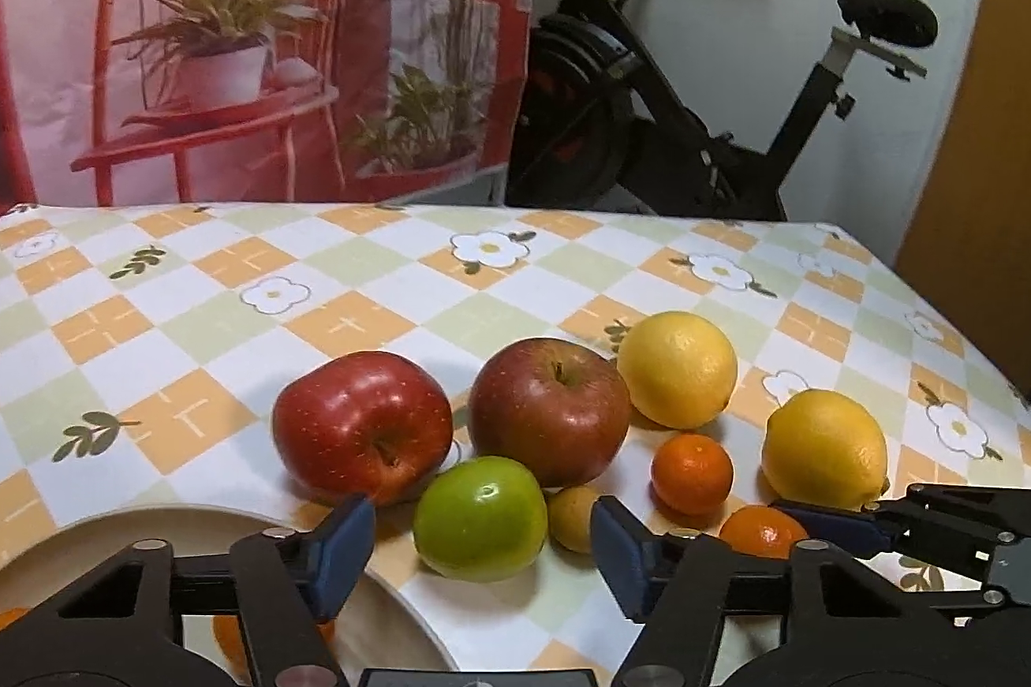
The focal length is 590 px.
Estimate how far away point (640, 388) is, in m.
0.27
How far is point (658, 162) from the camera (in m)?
1.23
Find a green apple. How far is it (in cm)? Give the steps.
Position in the image: (480, 517)
Edge pixels: (412, 519), (547, 519)
Apparent span = 547 - 412 = 135 px
Real span ~ 4.7 cm
Distance from the camera = focal length * real span / apparent span = 590 * 4.7 / 135 = 20.5 cm
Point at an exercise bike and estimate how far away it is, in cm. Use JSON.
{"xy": [689, 135], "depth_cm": 101.1}
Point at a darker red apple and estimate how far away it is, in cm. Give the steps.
Position in the image: (551, 411)
Edge pixels: (479, 372), (620, 447)
Apparent span = sqrt((620 - 479)**2 + (447 - 372)**2) = 160 px
Real span ~ 6.4 cm
Distance from the camera = focal length * real span / apparent span = 590 * 6.4 / 160 = 23.6 cm
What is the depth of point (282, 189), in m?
0.92
